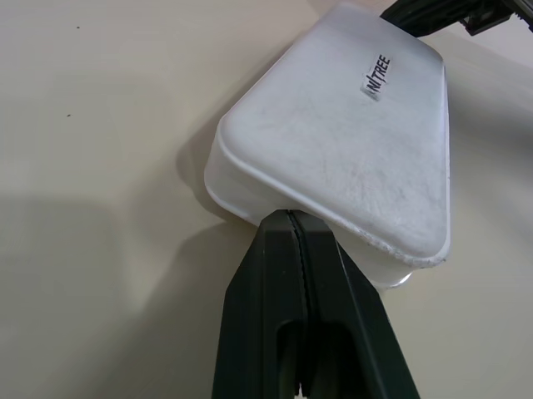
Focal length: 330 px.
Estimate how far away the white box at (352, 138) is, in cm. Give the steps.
Physical size ≈ 7.7 cm
Edges: (253, 88), (448, 187)
Size in pixels = sqrt((448 - 253)^2 + (187 - 88)^2) = 219 px
Distance from the camera = focal length * physical size / size in pixels = 330 * 7.7 / 219 = 11.6 cm
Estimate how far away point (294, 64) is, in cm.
13.0
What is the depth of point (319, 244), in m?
0.071
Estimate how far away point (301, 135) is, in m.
0.105
